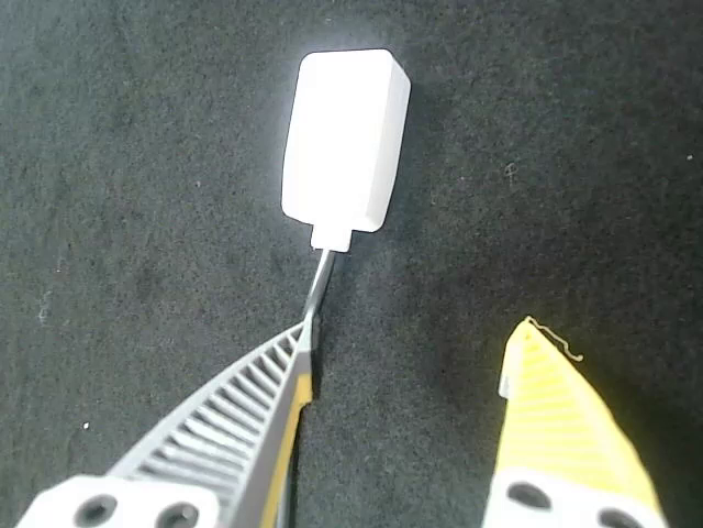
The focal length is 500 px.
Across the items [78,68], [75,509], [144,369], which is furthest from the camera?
[78,68]

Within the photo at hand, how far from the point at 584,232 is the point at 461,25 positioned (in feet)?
0.235

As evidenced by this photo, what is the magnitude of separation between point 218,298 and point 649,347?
0.131 meters

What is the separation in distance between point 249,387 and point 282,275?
6.8 cm

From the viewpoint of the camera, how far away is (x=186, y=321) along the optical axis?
0.594 ft

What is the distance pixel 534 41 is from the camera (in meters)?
0.142

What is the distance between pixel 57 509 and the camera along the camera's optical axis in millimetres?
70

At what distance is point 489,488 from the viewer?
135 millimetres

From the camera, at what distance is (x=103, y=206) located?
20.3 centimetres

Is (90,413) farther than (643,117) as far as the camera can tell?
Yes

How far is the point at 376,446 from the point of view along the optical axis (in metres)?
0.149

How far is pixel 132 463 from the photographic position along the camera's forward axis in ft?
0.267

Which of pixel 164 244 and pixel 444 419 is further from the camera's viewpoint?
pixel 164 244

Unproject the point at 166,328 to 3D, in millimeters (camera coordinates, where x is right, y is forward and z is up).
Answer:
(-64, 184, -26)

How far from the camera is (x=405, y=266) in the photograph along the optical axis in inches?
5.91

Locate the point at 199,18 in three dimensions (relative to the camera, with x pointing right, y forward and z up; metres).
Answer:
(-0.054, 0.193, 0.092)

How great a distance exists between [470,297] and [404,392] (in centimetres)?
3.4
